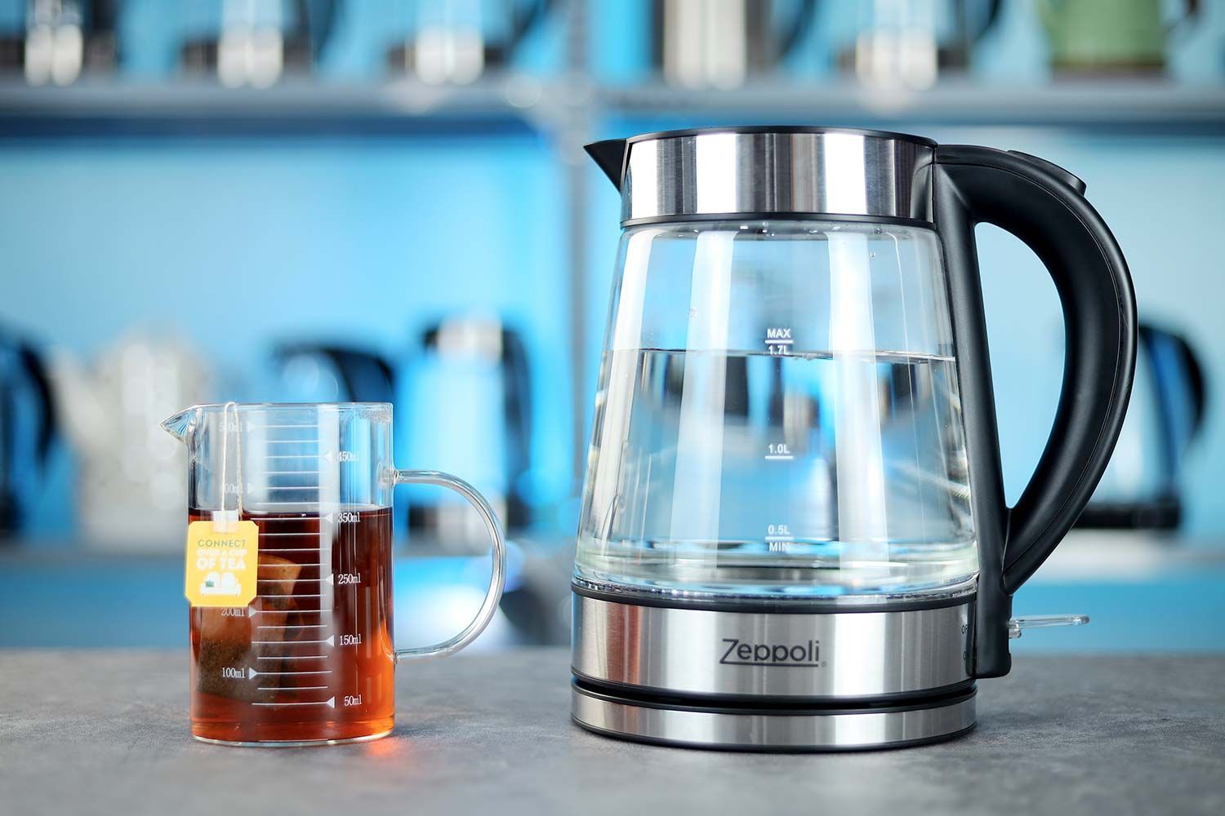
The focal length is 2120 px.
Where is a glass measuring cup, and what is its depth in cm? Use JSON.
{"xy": [299, 571], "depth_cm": 83.5}
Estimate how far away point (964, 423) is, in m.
0.881
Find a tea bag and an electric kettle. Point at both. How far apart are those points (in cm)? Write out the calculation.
Tea bag: at (242, 632), depth ≈ 83.1 cm
Electric kettle: at (822, 436), depth ≈ 84.0 cm
Gap in the image plane ≈ 24.1 cm
Depth gap = 84.0 - 83.1 = 0.9 cm
Straight-line distance = sqrt(gap in the image plane^2 + depth gap^2) = sqrt(24.1^2 + 0.9^2) = 24.1 cm
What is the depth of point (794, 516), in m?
0.841
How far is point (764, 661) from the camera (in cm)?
82.5
